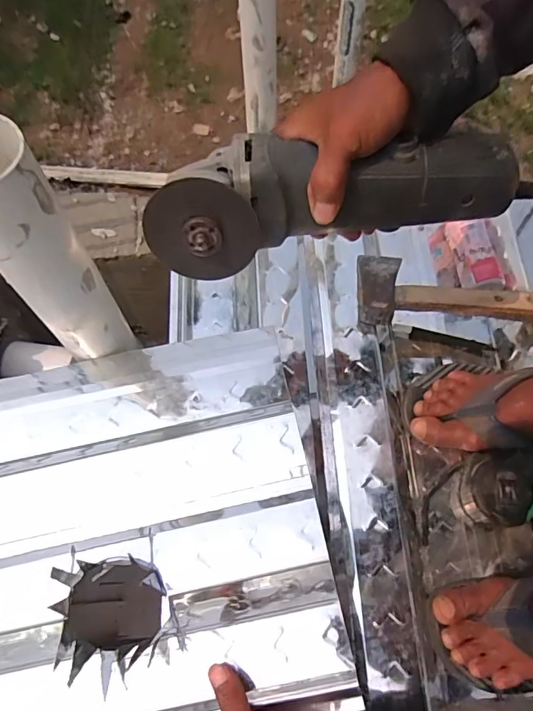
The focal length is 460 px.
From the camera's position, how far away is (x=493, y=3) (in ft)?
1.011

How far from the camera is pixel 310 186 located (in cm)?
34.6

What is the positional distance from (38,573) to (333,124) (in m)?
0.428

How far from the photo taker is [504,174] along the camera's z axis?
0.351 m

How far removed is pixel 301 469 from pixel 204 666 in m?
0.192

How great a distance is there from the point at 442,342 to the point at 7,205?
483 millimetres

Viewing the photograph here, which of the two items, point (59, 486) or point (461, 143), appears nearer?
point (461, 143)

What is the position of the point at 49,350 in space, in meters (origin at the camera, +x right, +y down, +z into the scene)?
(-0.306, 0.001, 0.671)

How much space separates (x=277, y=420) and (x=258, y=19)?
347 millimetres

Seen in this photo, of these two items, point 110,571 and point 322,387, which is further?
point 322,387

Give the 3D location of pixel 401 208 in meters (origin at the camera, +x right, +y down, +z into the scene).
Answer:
(0.105, -0.109, 0.367)

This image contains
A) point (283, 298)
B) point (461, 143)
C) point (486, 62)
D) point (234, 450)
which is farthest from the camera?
point (283, 298)

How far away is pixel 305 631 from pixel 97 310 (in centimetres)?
37.1

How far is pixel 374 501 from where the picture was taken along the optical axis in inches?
17.74

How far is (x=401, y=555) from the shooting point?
16.82 inches

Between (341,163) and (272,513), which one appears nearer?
(341,163)

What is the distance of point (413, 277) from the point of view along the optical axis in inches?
26.06

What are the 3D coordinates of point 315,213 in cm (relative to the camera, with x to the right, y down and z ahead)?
(3.7, -9.9, 35.2)

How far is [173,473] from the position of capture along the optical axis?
1.354 ft

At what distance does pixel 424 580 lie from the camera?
0.451m

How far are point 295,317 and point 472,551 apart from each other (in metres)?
0.331

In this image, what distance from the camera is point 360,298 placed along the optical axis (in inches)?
21.99

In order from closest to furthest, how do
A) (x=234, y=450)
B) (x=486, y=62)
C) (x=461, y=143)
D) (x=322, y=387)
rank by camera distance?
(x=486, y=62) < (x=461, y=143) < (x=234, y=450) < (x=322, y=387)
